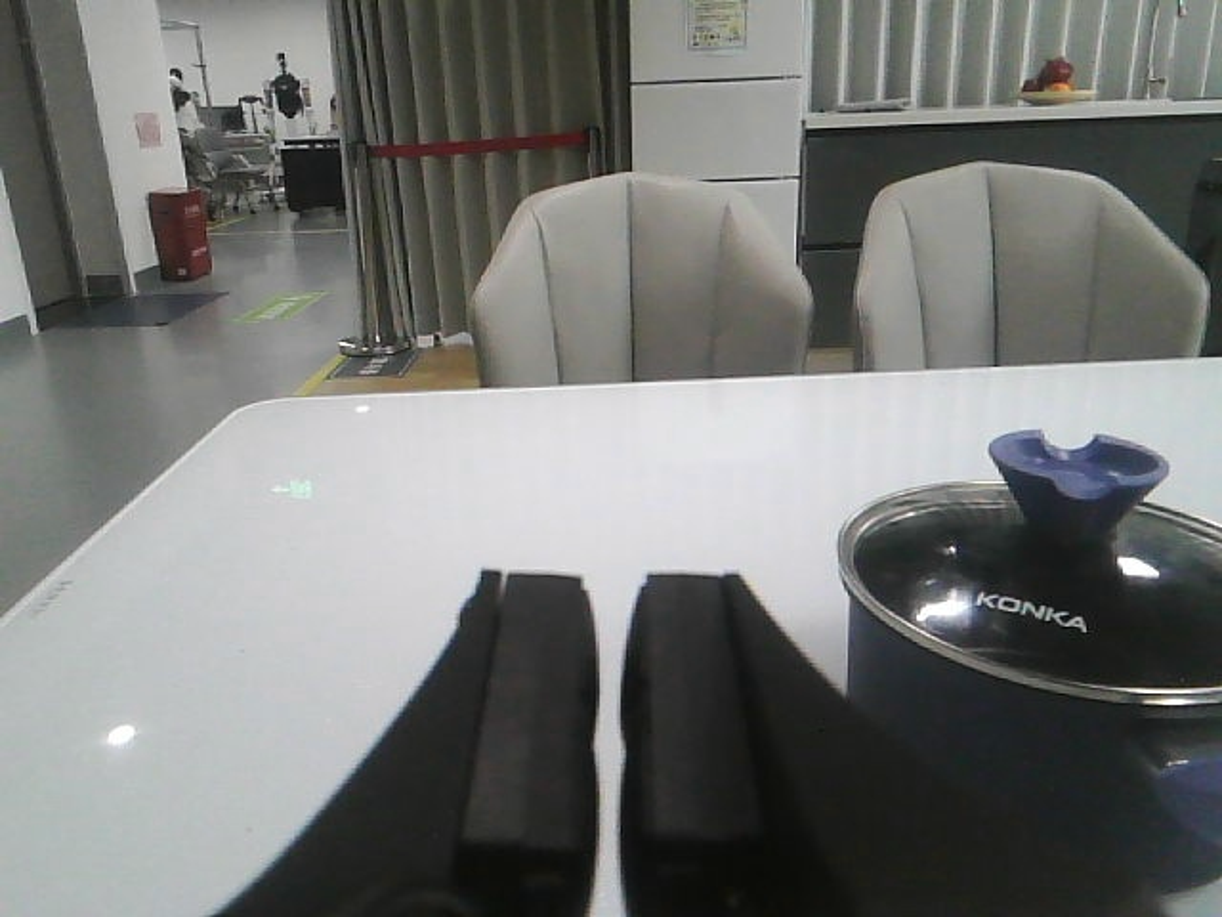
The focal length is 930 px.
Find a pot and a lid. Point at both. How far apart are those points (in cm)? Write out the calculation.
Pot: pixel (1037, 616), depth ≈ 32.6 cm
Lid: pixel (1110, 616), depth ≈ 32.2 cm
Difference across the image ≈ 2.3 cm
Depth difference = 32.6 − 32.2 = 0.4 cm
Straight-line distance = √(difference across the image² + depth difference²) = √(2.3² + 0.4²) = 2.3 cm
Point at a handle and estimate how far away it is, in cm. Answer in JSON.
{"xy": [1072, 491], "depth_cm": 33.9}
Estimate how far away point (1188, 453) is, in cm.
72.1
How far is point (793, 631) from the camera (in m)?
0.498
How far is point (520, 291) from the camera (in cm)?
131.1
